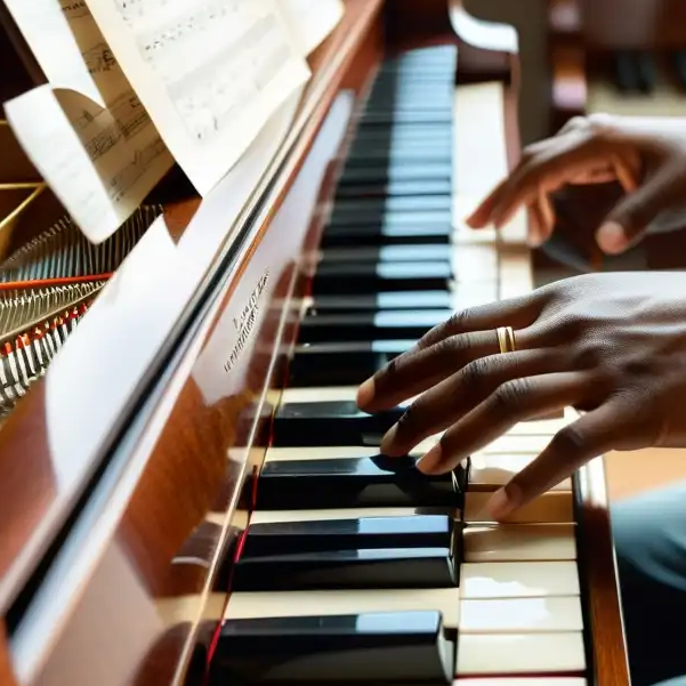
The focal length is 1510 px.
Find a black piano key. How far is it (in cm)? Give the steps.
Location: (332, 653)
Opposite edges: (214, 658), (452, 645)
Size in pixels = √((452 - 214)² + (658 - 645)²) = 238 px
Real size ≈ 9.1 cm
Distance = focal length · real size / size in pixels = 1510 · 9.1 / 238 = 57.7 cm
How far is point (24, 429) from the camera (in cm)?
53.4
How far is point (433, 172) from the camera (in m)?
0.899
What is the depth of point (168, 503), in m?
0.561
